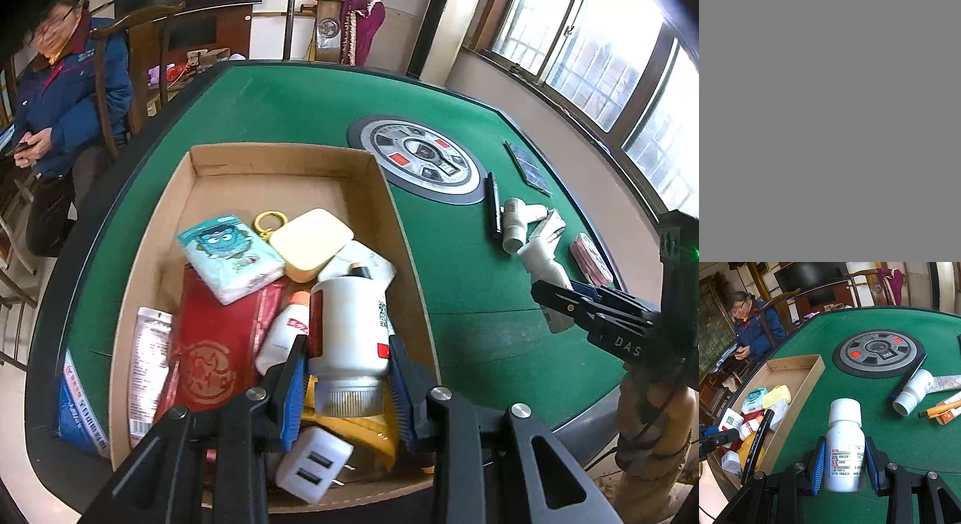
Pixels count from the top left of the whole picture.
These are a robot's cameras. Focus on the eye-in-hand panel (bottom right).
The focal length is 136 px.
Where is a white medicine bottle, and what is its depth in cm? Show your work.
Position in the image: (844, 427)
Edges: (825, 445), (864, 445)
Size in pixels = 864 - 825 = 39 px
True size ≈ 3.1 cm
Distance from the camera = focal length * true size / size in pixels = 136 * 3.1 / 39 = 10.8 cm
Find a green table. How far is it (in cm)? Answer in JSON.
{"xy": [912, 451], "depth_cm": 15.4}
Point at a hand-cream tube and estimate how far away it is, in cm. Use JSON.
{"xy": [950, 382], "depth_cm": 17.9}
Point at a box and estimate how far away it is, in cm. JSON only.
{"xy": [801, 362], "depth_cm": 30.9}
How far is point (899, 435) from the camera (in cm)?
17.2
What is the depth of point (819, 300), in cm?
186.6
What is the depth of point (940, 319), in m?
0.37
